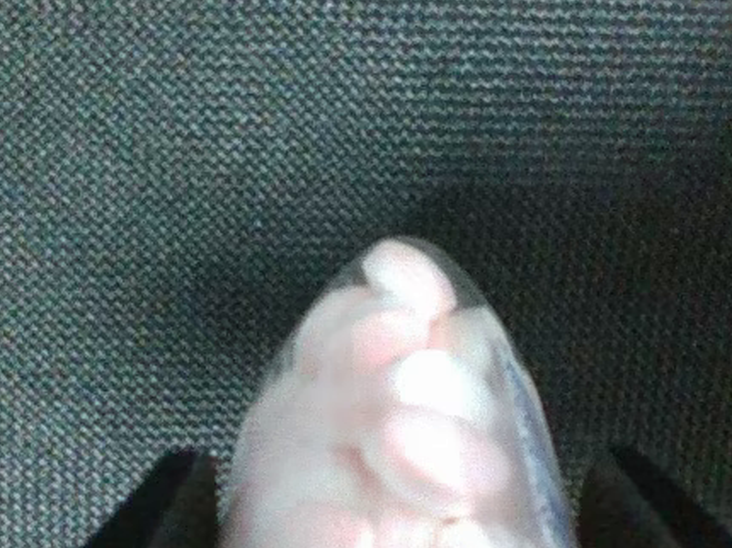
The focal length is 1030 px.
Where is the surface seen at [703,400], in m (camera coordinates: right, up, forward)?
(0.048, -0.018, 0.147)

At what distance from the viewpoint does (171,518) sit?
4.00 inches

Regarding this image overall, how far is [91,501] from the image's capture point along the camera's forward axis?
14.9 cm

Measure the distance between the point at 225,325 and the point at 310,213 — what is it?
20mm

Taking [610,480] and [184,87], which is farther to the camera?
[184,87]

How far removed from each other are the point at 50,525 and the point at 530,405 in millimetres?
77

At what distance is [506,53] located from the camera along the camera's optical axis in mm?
133

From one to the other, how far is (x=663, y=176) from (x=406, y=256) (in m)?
0.042

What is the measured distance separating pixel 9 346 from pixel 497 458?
7.8 cm

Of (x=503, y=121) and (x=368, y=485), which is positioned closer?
(x=368, y=485)

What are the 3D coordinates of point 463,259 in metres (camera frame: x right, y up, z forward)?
(0.013, 0.002, 0.140)

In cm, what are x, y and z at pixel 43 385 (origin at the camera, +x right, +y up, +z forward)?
(-4.5, -1.6, 14.4)

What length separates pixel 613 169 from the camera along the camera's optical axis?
13.8cm

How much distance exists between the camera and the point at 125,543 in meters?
0.097

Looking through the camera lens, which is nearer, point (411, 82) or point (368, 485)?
point (368, 485)

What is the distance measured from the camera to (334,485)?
3.67 inches

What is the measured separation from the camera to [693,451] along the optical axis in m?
0.150

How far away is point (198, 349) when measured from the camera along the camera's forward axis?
0.143 meters

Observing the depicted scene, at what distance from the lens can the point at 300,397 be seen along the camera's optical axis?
107 mm

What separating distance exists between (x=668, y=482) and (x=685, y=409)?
1.59 inches

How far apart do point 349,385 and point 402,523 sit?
0.018 m
